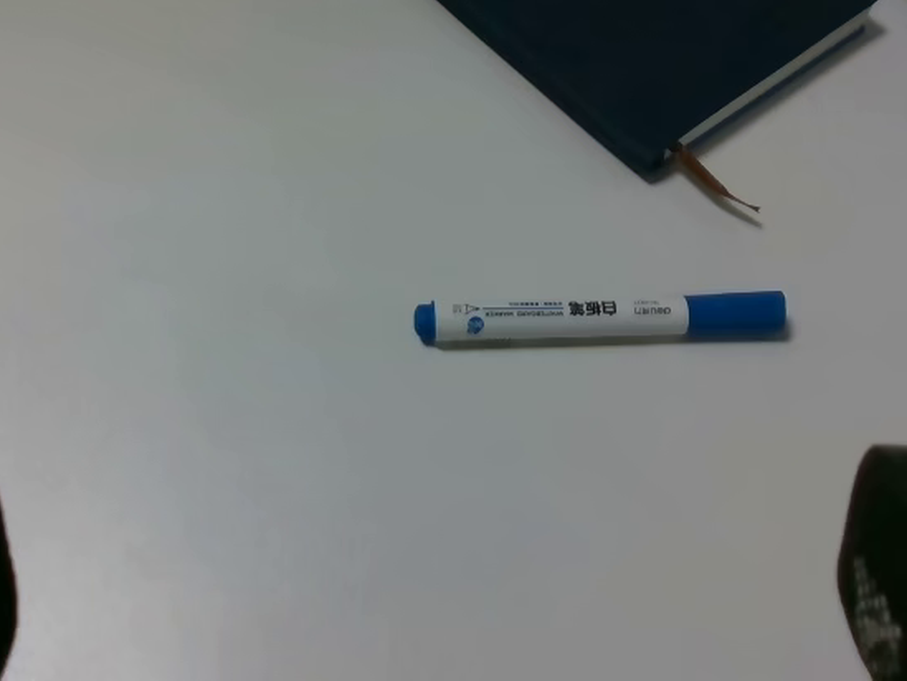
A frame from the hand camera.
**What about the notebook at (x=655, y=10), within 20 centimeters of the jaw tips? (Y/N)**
N

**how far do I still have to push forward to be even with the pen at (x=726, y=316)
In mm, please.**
About 248 millimeters.

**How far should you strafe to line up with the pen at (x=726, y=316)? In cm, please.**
12.8 centimeters to the right or so.

